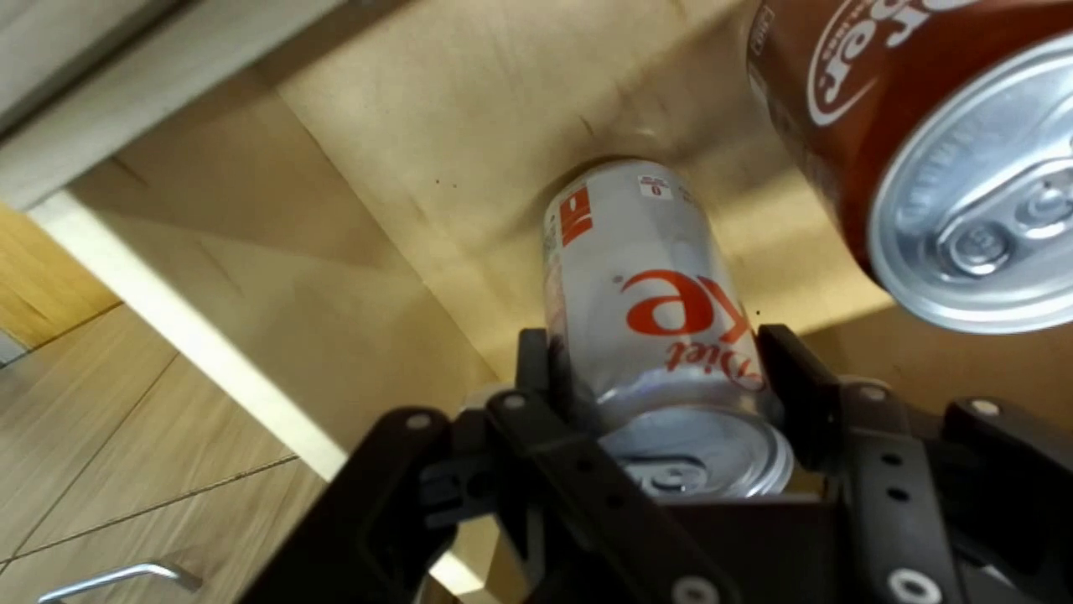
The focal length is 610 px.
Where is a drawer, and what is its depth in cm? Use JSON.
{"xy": [214, 533], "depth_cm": 36.5}
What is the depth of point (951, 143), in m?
0.096
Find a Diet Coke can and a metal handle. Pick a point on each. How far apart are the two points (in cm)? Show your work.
Diet Coke can: pixel (654, 345), depth ≈ 13.6 cm
Metal handle: pixel (158, 569), depth ≈ 32.9 cm
Offset across the image ≈ 26.5 cm
Depth offset = 32.9 − 13.6 = 19.3 cm
Straight-line distance = √(offset across the image² + depth offset²) = √(26.5² + 19.3²) = 32.8 cm
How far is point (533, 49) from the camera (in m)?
0.188
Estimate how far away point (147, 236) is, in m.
0.140
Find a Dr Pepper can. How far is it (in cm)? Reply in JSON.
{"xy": [914, 89], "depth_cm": 10.0}
